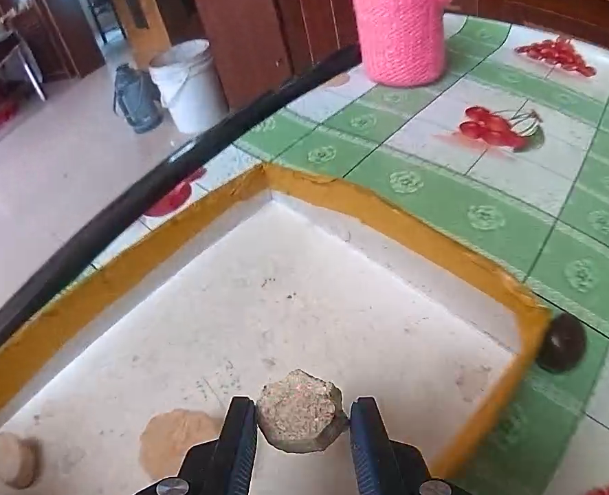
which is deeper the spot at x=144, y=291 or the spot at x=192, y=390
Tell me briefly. The spot at x=144, y=291.
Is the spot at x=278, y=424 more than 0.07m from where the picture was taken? yes
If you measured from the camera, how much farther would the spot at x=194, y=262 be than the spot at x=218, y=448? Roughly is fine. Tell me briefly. 0.16m behind.
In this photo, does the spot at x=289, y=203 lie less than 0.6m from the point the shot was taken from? yes
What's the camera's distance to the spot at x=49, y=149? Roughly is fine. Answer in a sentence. It's 2.21m away.
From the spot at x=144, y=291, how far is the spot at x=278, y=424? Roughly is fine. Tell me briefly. roughly 0.15m
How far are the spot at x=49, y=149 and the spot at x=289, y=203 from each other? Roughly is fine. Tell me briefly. roughly 2.56m
